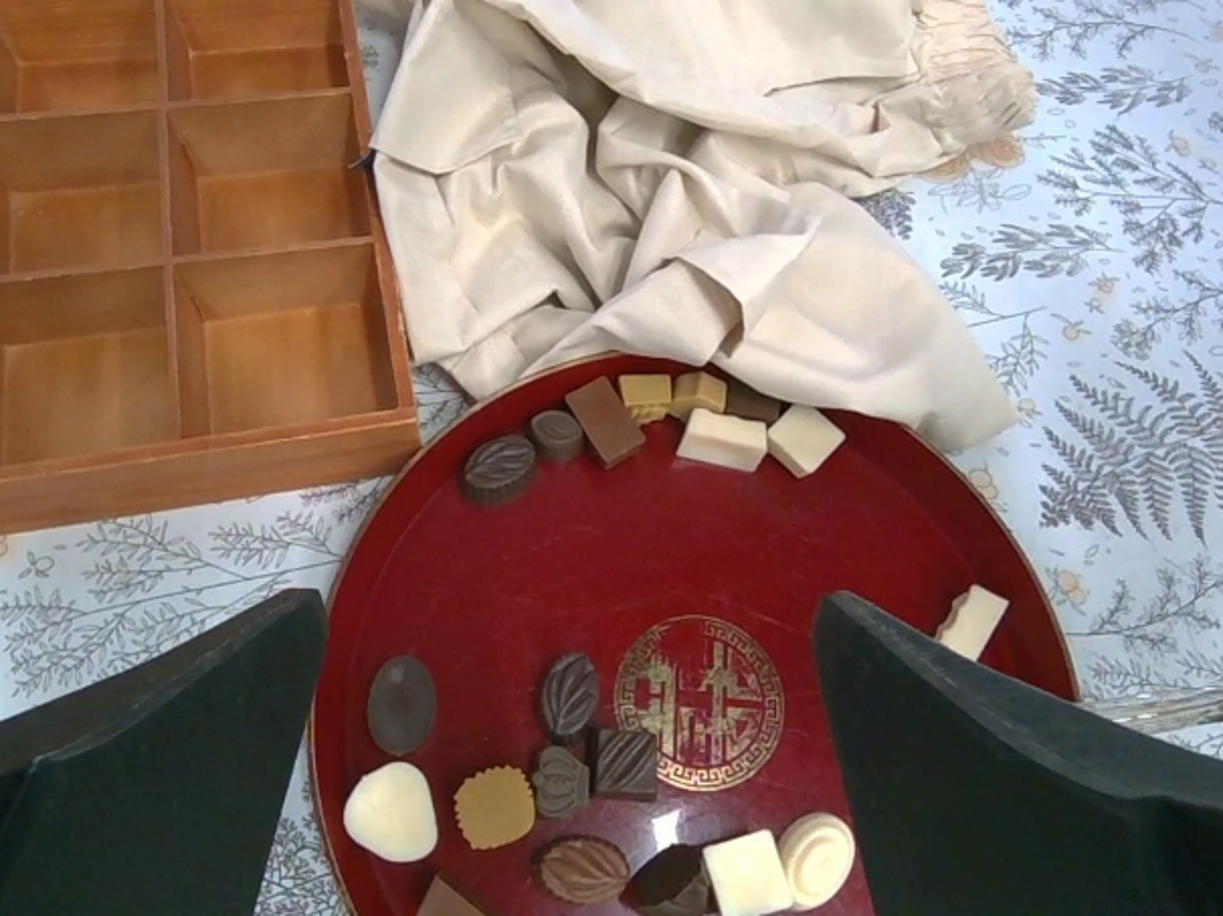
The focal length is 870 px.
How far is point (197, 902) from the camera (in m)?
0.10
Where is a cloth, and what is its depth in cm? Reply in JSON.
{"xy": [633, 146], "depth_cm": 40.1}
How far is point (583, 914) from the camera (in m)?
0.31
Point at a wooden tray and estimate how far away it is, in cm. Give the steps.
Pixel: (670, 557)
Edge pixels: (341, 878), (920, 443)
Size in pixels = √((920 - 341)² + (878 - 443)²) = 724 px
Real size ≈ 29.3 cm
Distance from the camera = focal length × real size / size in pixels = 870 × 29.3 / 724 = 35.2 cm
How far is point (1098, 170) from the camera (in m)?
0.49
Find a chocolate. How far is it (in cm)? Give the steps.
Pixel: (403, 688)
Edge pixels: (401, 656), (401, 755)
Size in pixels = 755 - 656 = 99 px
Real size ≈ 3.6 cm
Distance from the camera = focal length × real size / size in pixels = 870 × 3.6 / 99 = 31.6 cm
